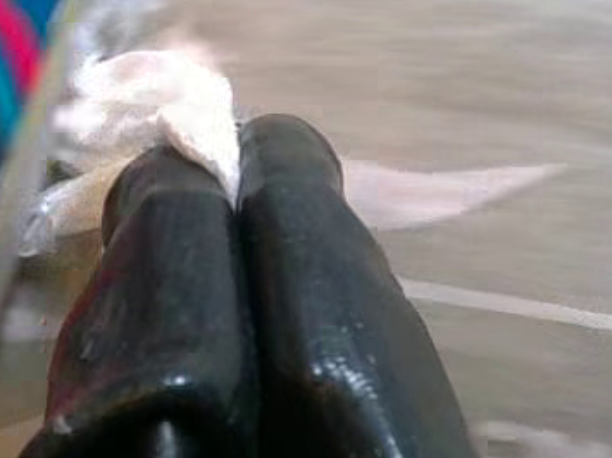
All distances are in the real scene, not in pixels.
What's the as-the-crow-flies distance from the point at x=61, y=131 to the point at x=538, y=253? 83 mm
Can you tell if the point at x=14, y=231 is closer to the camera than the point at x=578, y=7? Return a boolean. True
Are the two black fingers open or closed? Closed, or nearly so
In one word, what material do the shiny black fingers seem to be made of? Rubber
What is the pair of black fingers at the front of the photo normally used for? Picking up and holding things
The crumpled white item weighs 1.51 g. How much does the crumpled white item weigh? 1.51 g
